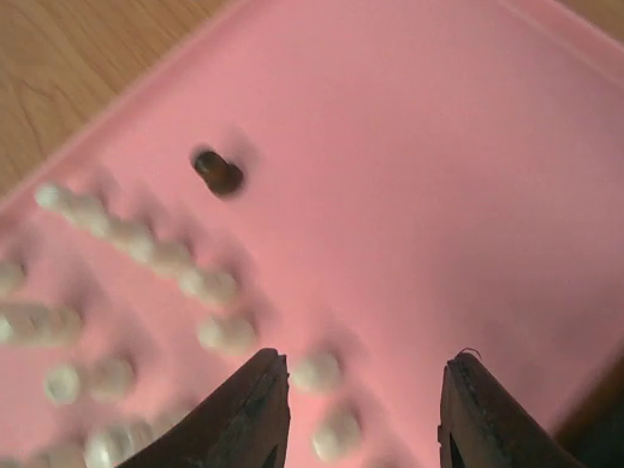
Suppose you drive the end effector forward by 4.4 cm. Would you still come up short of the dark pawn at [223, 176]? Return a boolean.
true
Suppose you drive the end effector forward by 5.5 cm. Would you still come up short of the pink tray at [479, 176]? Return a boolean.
true
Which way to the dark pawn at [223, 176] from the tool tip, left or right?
left
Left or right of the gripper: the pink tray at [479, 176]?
right
